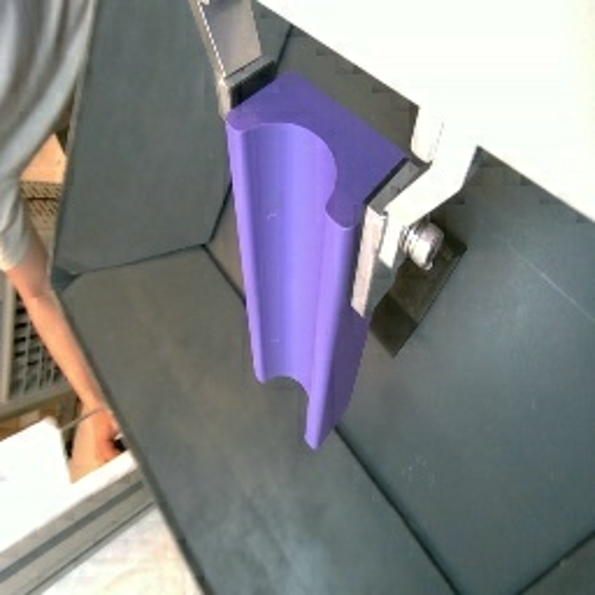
Q: In terms of depth, which comes first from the camera: the surface at (228, 326) or the surface at (414, 510)?
A) the surface at (414, 510) B) the surface at (228, 326)
A: A) the surface at (414, 510)
Q: In terms of depth, which comes first from the camera: the surface at (40, 205) or the surface at (249, 105)?
A) the surface at (249, 105) B) the surface at (40, 205)
A: A) the surface at (249, 105)
Q: In terms of depth, which comes first from the camera: the surface at (203, 19) or the surface at (147, 280)?
A) the surface at (203, 19) B) the surface at (147, 280)
A: A) the surface at (203, 19)
